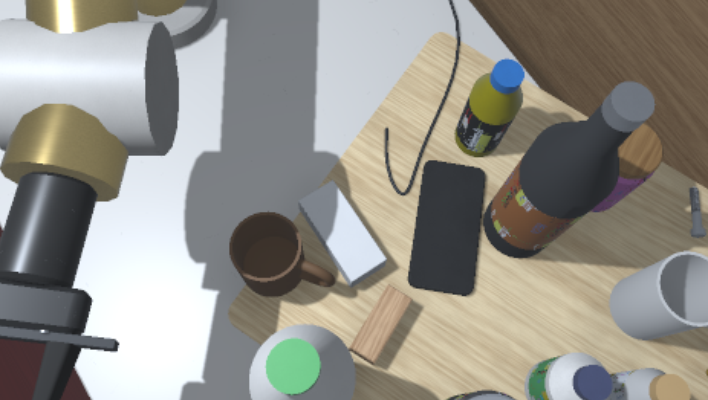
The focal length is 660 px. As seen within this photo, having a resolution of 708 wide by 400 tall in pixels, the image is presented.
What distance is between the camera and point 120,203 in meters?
0.714

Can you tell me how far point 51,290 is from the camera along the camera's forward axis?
404 millimetres

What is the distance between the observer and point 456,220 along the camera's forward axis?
0.706m

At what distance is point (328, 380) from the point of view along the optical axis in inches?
17.28

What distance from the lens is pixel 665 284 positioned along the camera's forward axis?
0.681 m

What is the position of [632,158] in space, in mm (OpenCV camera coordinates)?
(267, -40, 615)

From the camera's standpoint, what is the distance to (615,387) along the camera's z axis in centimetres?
61.4

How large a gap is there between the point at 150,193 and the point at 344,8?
31.5 cm

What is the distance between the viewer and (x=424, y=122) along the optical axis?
0.750m

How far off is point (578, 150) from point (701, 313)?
0.255 meters

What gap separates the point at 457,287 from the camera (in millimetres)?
684

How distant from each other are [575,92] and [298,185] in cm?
83.9

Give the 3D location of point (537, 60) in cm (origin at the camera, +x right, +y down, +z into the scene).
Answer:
(40.2, -30.5, 140.8)

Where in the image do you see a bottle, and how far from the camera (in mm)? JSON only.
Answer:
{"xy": [565, 174], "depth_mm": 508}
